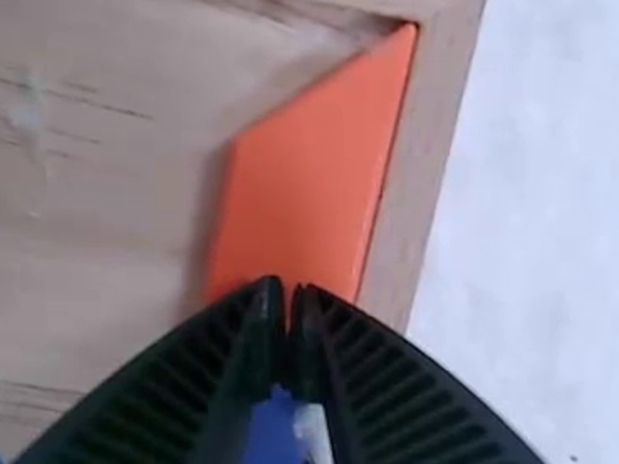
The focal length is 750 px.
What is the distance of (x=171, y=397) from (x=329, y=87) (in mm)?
49

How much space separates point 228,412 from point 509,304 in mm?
56

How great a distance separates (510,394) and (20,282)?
0.087 meters

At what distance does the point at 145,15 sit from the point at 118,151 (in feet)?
0.071

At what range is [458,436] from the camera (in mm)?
92

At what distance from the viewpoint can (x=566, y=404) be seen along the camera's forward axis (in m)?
0.138

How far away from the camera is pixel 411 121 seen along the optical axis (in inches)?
4.48

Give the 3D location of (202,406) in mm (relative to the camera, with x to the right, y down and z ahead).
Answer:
(-14, 23, 101)

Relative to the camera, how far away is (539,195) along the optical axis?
127 millimetres

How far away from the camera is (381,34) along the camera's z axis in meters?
0.115

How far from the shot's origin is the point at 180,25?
0.381ft

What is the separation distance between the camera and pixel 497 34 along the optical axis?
11.9 cm

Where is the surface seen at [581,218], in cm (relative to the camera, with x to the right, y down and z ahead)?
(4.6, -0.2, 12.8)

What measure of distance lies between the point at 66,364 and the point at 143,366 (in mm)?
33

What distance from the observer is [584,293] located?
13.2 centimetres

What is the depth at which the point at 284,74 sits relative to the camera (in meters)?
0.118

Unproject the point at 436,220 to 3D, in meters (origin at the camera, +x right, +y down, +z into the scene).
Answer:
(0.022, -0.002, 0.128)
